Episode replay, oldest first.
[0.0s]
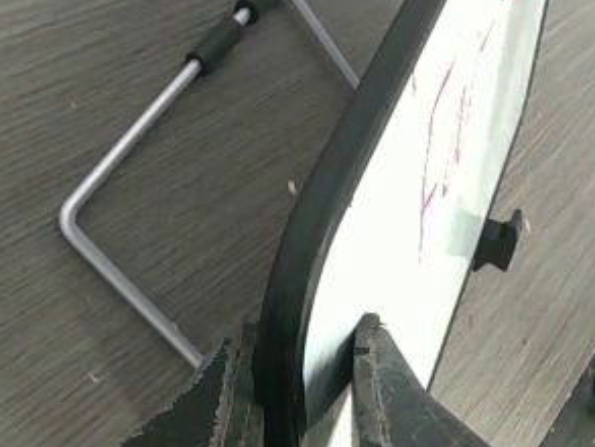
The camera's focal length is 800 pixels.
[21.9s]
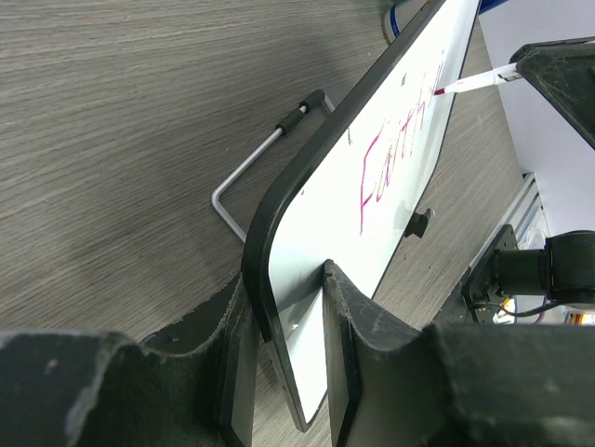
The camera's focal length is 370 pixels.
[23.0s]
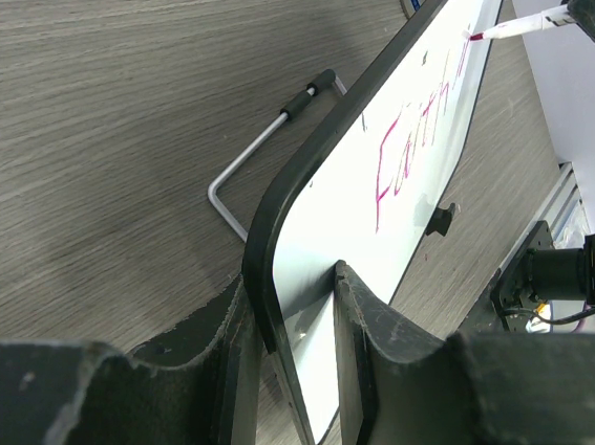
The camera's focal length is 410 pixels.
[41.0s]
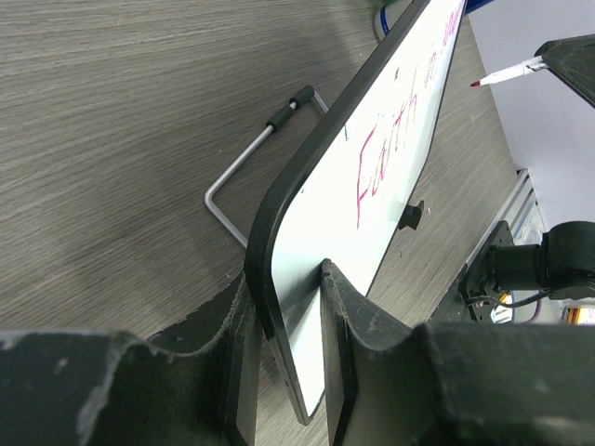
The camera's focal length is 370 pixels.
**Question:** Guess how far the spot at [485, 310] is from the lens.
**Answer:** The camera is 19.1 inches from the spot at [485, 310].

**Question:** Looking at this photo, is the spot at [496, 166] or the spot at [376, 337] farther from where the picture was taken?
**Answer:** The spot at [496, 166], I'd say.

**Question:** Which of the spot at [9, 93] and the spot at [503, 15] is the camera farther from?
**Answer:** It would be the spot at [503, 15].

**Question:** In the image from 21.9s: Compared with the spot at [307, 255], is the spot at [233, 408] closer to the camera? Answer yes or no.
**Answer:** yes

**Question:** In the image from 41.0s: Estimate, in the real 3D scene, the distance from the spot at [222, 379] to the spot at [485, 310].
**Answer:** Around 19.9 inches.

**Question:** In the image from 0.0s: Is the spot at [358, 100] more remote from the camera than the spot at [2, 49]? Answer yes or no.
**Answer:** no

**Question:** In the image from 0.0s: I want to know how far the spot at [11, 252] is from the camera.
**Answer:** It's about 9.1 inches away.

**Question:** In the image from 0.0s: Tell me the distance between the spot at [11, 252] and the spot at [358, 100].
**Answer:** 5.7 inches or so.

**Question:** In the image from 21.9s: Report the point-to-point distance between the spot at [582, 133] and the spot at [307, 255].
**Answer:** 8.0 inches or so.

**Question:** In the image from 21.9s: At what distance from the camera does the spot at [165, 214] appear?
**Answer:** It's 8.5 inches away.

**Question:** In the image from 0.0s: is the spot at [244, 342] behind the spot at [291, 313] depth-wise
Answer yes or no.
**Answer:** yes

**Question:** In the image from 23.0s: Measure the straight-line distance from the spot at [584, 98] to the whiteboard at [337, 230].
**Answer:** Looks like 27.0 inches.

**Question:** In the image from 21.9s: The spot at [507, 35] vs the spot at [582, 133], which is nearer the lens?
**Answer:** The spot at [582, 133] is in front.

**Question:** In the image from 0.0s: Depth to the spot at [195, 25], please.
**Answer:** It's about 11.8 inches away.

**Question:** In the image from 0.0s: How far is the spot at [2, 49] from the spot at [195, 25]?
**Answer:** Close to 3.1 inches.

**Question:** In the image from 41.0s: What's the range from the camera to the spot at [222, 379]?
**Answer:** 2.5 inches or so.

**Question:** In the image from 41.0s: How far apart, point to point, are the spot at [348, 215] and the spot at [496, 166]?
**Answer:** My estimate is 22.0 inches.

